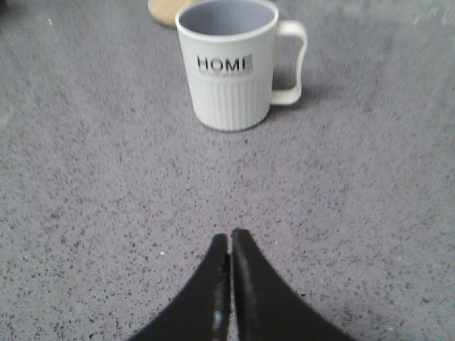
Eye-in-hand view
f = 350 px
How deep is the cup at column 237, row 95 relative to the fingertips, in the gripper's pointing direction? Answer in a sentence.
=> Looking down the gripper's axis, the fingertips are behind the cup at column 237, row 95 by 0.189 m.
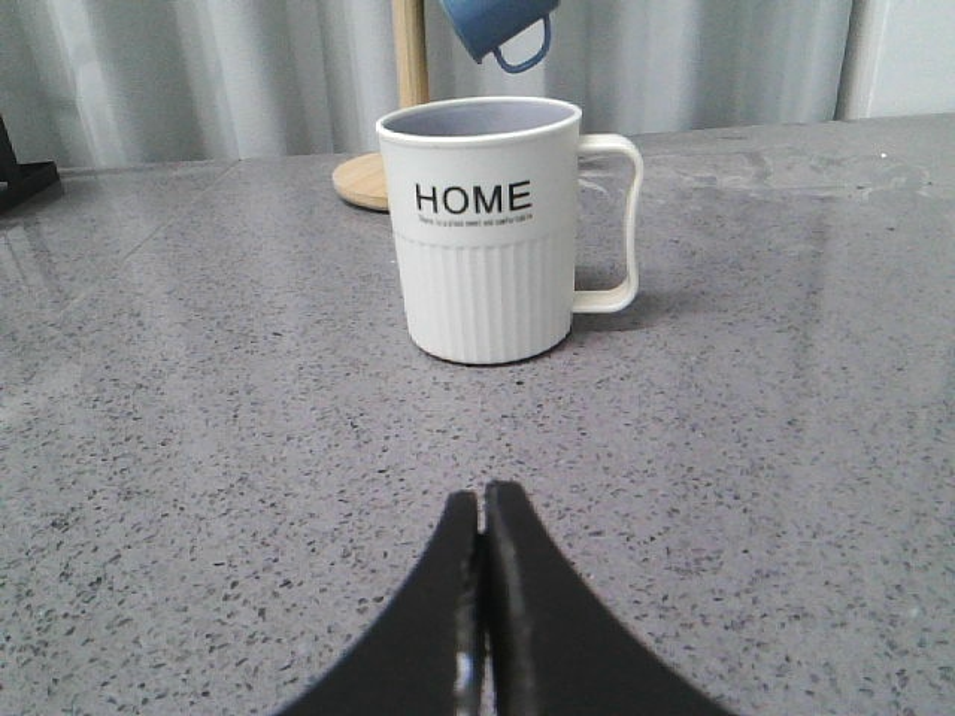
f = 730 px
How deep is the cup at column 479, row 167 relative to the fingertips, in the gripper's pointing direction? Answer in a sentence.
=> Looking down the gripper's axis, the fingertips are behind the cup at column 479, row 167 by 0.161 m.
